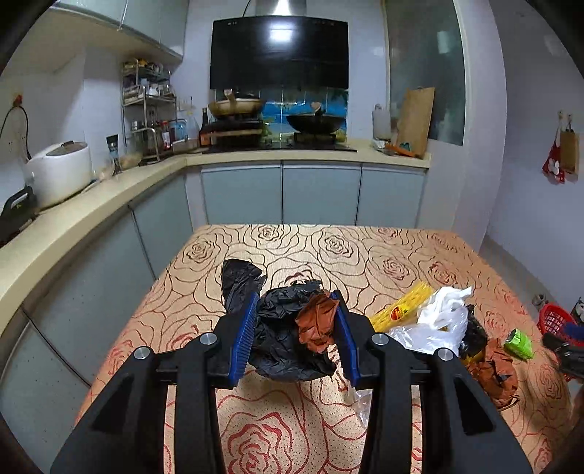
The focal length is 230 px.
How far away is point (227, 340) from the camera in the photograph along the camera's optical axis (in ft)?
0.251

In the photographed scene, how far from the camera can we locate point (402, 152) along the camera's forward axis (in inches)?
39.95

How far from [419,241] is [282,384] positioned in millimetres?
412

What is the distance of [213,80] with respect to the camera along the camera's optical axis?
103.1 centimetres

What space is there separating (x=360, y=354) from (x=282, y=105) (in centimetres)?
151.0

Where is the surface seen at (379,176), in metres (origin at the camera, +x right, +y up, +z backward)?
(0.419, 0.313, -0.983)

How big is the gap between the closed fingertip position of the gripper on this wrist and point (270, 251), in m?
0.280

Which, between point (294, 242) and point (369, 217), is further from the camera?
point (369, 217)

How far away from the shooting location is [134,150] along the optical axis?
2.956 ft

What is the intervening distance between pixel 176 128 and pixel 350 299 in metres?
1.373

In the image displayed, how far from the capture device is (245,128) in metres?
0.950

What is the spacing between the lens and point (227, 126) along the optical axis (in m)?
0.948

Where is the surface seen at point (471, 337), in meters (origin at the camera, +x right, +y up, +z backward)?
(0.178, -0.094, -0.155)

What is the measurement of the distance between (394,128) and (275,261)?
54.10 inches

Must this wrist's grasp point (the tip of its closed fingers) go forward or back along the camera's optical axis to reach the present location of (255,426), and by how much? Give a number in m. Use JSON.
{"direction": "forward", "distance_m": 0.019}

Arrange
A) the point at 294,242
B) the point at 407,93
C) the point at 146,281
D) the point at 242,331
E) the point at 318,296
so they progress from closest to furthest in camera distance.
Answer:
the point at 242,331, the point at 318,296, the point at 294,242, the point at 146,281, the point at 407,93

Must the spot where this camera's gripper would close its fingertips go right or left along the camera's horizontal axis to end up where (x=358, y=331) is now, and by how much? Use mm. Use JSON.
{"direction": "right", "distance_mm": 27}

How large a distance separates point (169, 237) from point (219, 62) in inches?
42.46

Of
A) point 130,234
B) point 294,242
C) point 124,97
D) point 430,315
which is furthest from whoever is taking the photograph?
point 124,97

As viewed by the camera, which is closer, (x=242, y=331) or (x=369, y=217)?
(x=242, y=331)

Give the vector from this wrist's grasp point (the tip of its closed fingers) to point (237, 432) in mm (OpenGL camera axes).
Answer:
(-48, -134, -11)

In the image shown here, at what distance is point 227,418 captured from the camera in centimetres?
15.4

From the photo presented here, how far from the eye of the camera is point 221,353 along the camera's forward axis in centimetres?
7.0

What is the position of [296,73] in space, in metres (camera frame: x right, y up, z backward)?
(0.031, 1.021, -1.079)

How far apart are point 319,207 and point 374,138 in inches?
31.44

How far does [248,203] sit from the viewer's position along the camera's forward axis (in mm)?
1001

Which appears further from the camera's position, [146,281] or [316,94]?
[316,94]
